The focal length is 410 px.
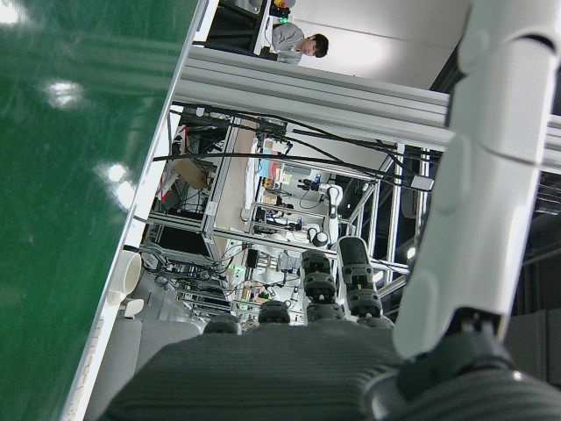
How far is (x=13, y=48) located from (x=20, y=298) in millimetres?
91

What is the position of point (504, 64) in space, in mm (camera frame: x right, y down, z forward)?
(37, -25, 68)

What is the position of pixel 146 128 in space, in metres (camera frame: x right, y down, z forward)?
(-0.087, -0.055, 0.261)

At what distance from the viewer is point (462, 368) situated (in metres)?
0.062

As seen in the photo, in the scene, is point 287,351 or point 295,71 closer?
point 287,351

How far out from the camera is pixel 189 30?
0.318m

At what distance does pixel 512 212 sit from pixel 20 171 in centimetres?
14.6

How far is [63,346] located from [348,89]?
380mm

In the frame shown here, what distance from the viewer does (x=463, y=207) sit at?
0.067 meters

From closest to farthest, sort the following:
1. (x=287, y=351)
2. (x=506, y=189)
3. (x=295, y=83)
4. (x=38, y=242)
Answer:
(x=506, y=189)
(x=287, y=351)
(x=38, y=242)
(x=295, y=83)

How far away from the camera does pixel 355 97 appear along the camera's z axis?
1.507 ft

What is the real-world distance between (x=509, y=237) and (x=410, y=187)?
17.89 inches

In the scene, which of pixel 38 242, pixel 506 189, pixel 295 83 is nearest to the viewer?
pixel 506 189

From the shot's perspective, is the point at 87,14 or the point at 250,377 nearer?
the point at 250,377

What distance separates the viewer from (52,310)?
0.182 meters

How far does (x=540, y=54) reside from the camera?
0.067 metres

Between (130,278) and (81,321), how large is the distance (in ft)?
2.212

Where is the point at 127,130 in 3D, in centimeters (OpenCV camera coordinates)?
(-8.7, -4.7, 23.0)

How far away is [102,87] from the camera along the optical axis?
18.9 cm

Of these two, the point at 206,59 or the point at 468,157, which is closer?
the point at 468,157

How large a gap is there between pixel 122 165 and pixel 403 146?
0.352 m

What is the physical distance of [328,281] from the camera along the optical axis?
230 millimetres

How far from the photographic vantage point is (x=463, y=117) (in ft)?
0.232
